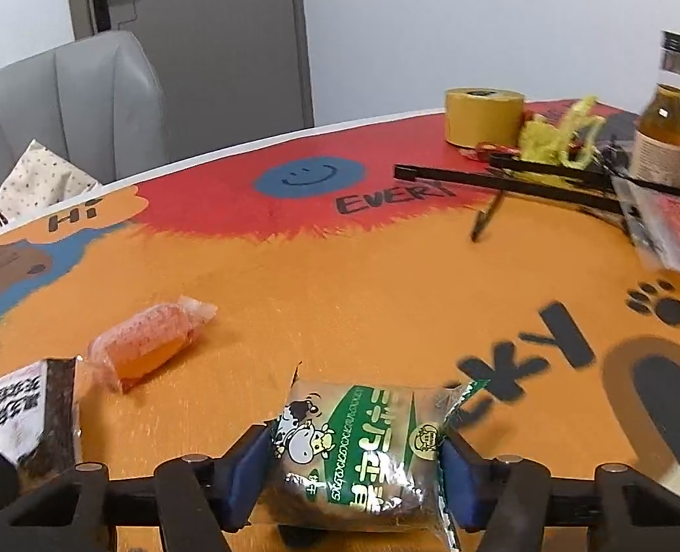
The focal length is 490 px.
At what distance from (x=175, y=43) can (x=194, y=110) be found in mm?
283

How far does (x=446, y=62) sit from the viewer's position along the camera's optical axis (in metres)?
1.079

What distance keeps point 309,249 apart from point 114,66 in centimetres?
79.7

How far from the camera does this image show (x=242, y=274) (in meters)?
0.287

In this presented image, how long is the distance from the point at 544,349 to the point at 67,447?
21.2 cm

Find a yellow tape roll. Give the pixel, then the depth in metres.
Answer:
(482, 113), 0.422 metres

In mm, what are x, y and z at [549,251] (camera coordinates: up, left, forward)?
(17, -130, 285)

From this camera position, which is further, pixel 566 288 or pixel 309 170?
pixel 309 170

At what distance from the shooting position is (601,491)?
0.073 metres

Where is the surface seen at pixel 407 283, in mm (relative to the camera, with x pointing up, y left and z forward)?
(-4, -36, 266)

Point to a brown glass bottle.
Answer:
[665,123]

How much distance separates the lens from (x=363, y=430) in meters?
0.126

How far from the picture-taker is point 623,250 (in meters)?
0.282

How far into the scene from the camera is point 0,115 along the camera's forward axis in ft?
2.583

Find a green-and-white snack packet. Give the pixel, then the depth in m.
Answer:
(361, 451), 0.122 m

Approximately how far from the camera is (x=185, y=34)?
5.257ft

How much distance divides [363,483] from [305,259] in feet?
0.626

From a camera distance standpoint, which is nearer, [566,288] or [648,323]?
[648,323]

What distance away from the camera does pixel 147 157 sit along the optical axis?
0.859 meters
